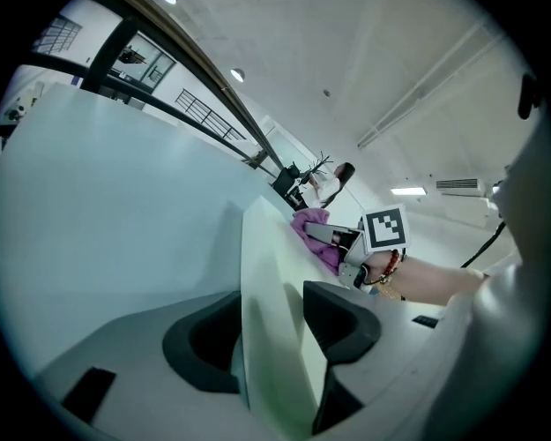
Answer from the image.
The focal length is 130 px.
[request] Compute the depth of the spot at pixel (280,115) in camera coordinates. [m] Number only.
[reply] 3.84
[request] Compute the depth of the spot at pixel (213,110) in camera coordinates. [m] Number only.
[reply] 4.32
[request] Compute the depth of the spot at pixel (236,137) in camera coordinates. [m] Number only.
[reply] 4.57
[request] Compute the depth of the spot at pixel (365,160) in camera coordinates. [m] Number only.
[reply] 3.59
